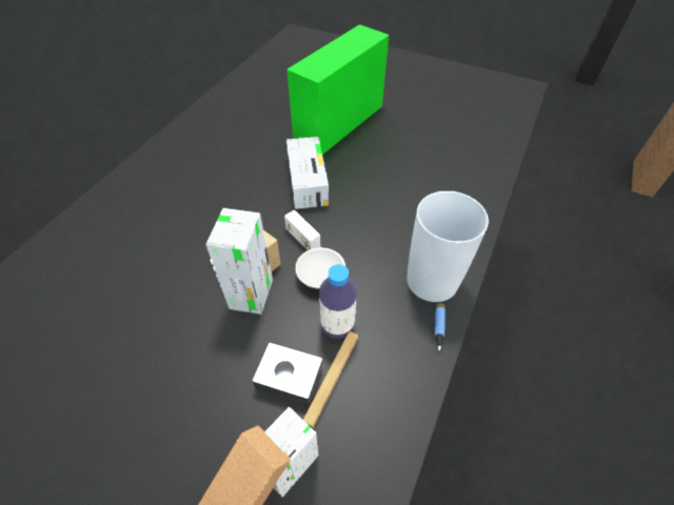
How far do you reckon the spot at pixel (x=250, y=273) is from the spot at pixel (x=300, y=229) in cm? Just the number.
18.9

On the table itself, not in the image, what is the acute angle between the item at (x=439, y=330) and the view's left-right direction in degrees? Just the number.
80

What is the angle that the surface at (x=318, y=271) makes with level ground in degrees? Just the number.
0

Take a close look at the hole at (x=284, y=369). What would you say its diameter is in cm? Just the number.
3.1

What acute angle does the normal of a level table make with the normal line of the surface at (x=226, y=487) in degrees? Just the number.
41

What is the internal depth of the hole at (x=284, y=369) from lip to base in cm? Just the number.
2.3

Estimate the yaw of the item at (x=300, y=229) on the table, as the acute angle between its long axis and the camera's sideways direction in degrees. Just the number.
51

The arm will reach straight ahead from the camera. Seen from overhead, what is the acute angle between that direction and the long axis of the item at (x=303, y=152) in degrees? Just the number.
9

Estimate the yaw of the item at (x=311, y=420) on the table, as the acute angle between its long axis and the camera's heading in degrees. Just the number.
25

